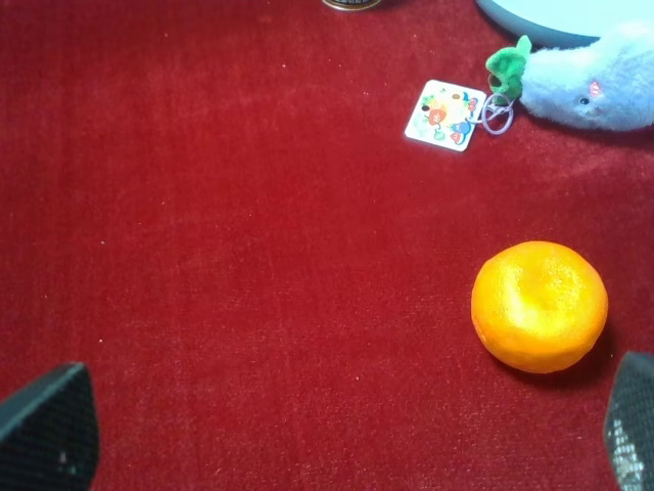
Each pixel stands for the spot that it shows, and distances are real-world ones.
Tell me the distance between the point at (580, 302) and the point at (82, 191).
0.342 meters
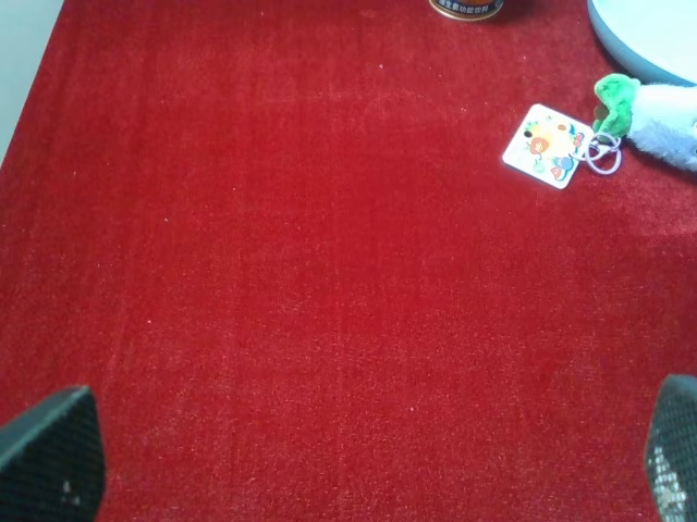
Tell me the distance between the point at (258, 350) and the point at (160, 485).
0.088 meters
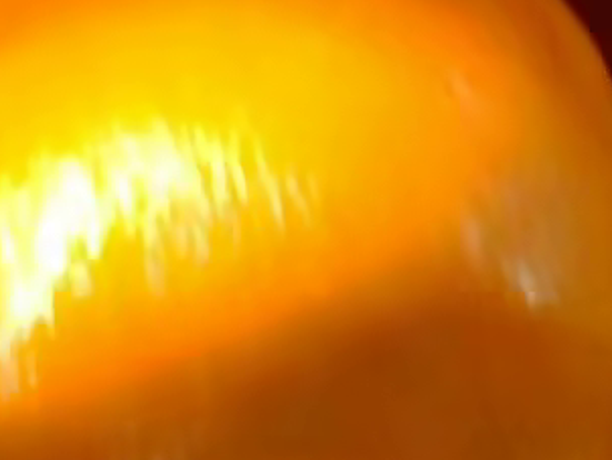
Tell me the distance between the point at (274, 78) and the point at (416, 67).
0.011 meters
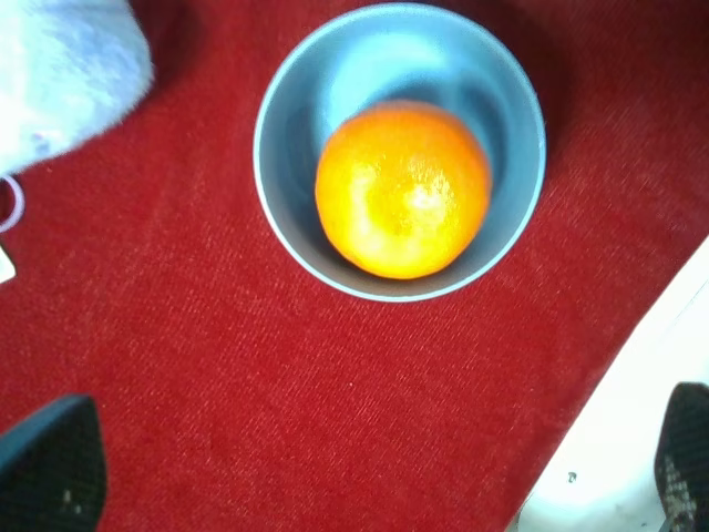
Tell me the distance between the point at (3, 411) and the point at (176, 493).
0.101 meters
